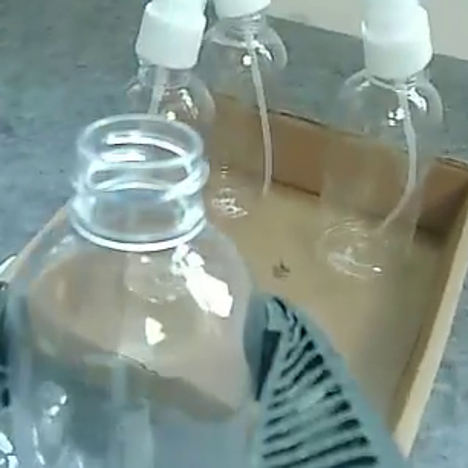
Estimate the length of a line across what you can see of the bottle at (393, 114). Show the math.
Physical size ≈ 3.9 cm
Endpoints: (336, 105), (442, 122)
Size in pixels = √((442 − 336)² + (122 − 105)²) = 107 px
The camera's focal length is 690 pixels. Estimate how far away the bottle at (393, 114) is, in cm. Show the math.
Distance from the camera = focal length × physical size ÷ size in pixels = 690 × 3.9 ÷ 107 = 25.1 cm
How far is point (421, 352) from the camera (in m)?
0.242
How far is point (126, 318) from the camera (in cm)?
9.8
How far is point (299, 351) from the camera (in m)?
0.099
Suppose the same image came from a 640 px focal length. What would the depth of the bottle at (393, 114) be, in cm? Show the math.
Distance from the camera = focal length × physical size ÷ size in pixels = 640 × 3.9 ÷ 107 = 23.3 cm
